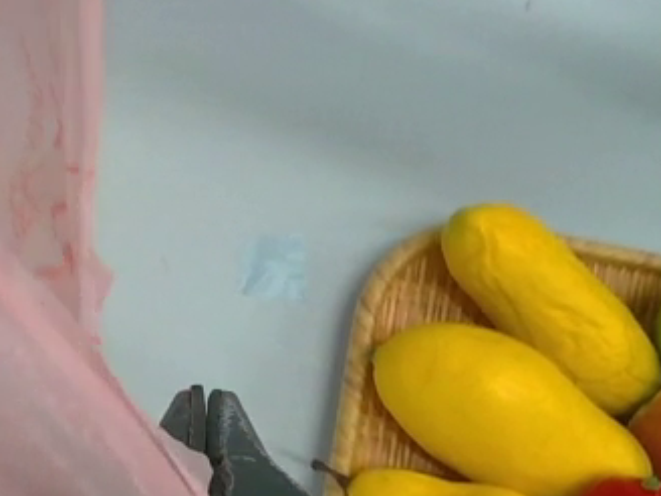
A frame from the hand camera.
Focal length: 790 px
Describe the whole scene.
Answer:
A woven basket holding yellow produce, with some red and orange items at its edge, sits at the lower right on a pale blue-grey surface. Translucent pink material with red markings runs down the left side, and dark gripper tips show at the bottom. A small light-blue patch lies on the surface near the middle.
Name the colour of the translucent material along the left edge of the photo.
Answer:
Pale pink
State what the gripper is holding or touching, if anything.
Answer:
The dark gripper tips look closed with nothing visible between them, though the pink material lies right beside them.
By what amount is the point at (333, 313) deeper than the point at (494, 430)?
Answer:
Behind the point at (494, 430), at a greater camera distance, sits the point at (333, 313), by 6.2 cm.
